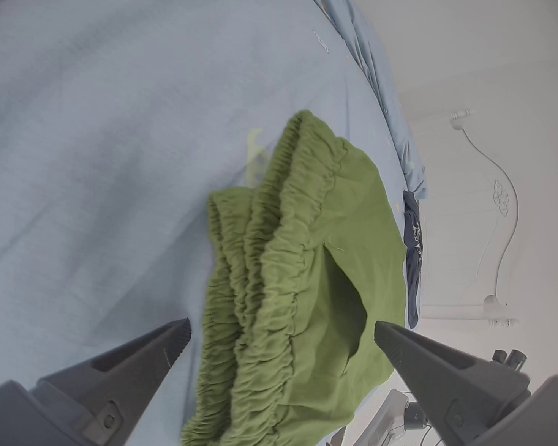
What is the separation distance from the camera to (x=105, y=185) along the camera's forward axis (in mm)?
66

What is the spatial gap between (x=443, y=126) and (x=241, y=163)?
5.614 ft

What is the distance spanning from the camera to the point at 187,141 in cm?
9.6

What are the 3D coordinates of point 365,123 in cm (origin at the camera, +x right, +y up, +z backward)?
(19.2, 22.0, -38.8)

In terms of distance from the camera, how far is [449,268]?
90.0 centimetres

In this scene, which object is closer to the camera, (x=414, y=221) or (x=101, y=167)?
(x=101, y=167)

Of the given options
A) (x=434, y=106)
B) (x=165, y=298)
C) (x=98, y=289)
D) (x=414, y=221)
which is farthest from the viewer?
(x=434, y=106)

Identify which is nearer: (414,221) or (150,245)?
(150,245)

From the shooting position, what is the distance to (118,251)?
0.07 m

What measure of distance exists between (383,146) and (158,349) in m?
0.62

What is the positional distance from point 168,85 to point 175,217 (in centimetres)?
7.6

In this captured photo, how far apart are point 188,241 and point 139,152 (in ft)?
0.16

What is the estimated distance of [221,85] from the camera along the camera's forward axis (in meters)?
0.12

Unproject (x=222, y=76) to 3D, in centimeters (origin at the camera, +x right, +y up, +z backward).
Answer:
(-3.9, 10.4, -11.7)

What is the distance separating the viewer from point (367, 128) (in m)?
0.39

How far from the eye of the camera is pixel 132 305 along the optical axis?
6.9 cm

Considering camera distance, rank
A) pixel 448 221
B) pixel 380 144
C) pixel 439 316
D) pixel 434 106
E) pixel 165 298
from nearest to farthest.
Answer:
pixel 165 298 < pixel 380 144 < pixel 439 316 < pixel 448 221 < pixel 434 106

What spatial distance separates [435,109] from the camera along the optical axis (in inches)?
47.25

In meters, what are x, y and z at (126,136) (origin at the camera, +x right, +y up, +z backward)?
(-0.071, 0.040, -0.073)

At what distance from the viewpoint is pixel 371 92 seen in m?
0.54

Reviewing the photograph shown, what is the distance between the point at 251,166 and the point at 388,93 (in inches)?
28.64

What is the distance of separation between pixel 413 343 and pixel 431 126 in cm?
173.3

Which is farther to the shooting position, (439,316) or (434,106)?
(434,106)
